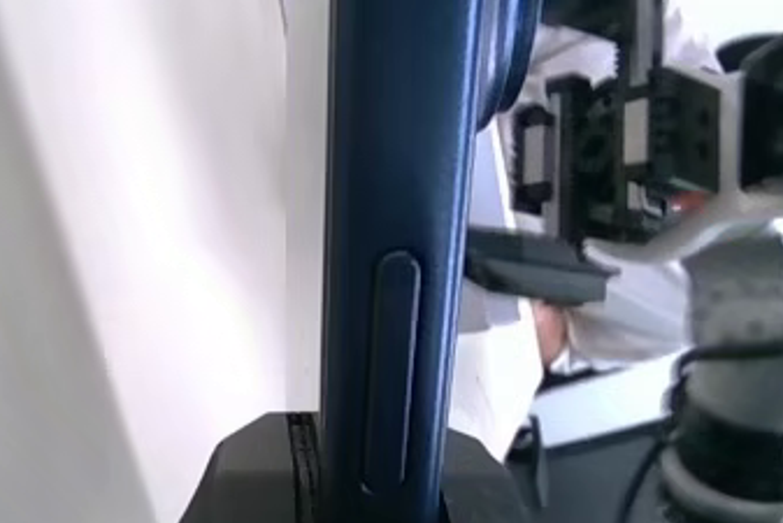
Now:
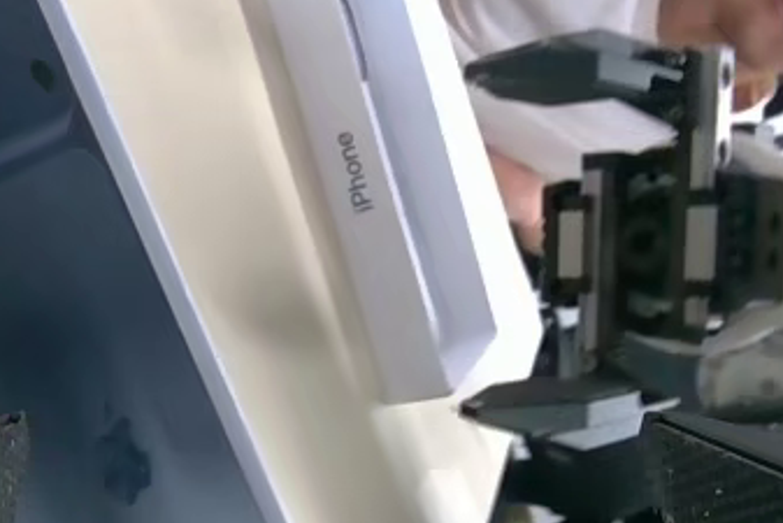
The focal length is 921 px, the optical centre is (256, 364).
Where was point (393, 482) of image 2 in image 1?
hidden
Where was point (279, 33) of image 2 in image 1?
hidden
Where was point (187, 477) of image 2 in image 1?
hidden
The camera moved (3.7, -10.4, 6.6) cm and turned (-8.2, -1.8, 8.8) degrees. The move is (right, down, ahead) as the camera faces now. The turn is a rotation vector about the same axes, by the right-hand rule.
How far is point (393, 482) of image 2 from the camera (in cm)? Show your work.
Same point in image 1: hidden, so can't triangulate
Depth: about 35.0 cm
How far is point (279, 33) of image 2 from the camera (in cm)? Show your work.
Same point in image 1: hidden, so can't triangulate
Depth: about 33.1 cm
